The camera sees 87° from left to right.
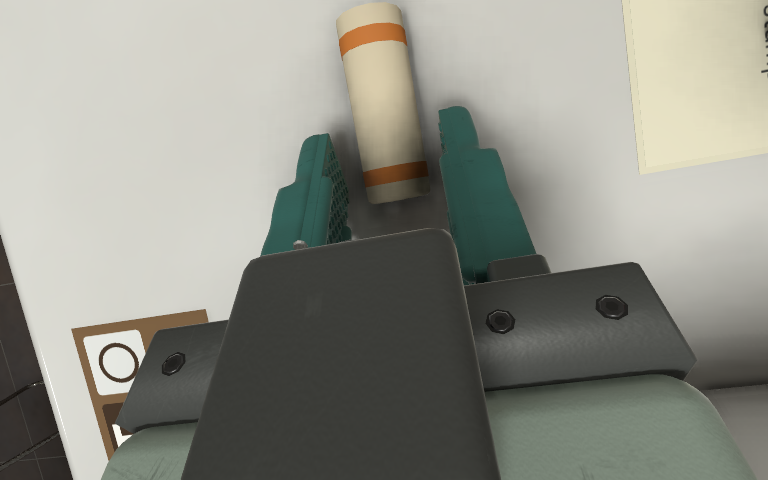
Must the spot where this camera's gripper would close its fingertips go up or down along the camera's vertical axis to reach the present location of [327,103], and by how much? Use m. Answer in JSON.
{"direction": "up", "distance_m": 0.026}

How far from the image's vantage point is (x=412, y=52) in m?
0.167

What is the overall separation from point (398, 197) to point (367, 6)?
0.223 ft

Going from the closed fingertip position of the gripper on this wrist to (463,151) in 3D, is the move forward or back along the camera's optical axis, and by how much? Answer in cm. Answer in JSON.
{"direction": "back", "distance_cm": 3.5}

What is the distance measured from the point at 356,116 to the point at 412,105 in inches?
0.85

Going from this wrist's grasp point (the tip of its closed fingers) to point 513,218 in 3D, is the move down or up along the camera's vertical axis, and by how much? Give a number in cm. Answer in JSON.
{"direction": "down", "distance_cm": 2.8}

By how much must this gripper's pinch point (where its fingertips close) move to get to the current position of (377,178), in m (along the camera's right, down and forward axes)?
(-0.005, 0.010, -0.002)

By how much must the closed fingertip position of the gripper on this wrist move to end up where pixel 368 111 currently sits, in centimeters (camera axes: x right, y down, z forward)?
(-0.8, -1.4, -0.6)

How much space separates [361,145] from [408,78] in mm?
30

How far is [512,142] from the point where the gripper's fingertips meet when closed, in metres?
0.053

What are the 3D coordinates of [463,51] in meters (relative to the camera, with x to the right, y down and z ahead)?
(0.032, -0.077, 0.165)

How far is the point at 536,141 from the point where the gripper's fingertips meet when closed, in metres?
0.062

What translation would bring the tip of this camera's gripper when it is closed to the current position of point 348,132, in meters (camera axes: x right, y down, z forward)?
(-0.018, -0.013, 0.020)

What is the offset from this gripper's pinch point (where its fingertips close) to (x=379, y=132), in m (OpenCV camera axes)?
(-0.004, -0.006, -0.006)

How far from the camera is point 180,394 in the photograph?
0.072m

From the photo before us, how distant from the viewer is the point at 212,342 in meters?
0.078

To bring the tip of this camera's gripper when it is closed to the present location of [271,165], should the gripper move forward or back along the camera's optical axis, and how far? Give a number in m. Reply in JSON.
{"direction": "forward", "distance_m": 0.027}

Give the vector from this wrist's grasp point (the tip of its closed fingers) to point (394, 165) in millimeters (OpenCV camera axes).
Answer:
(2, 6, -5)

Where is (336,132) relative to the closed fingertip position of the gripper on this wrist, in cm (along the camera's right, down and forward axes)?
(-2.3, -1.3, 2.1)

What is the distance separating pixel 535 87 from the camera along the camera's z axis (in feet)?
0.536
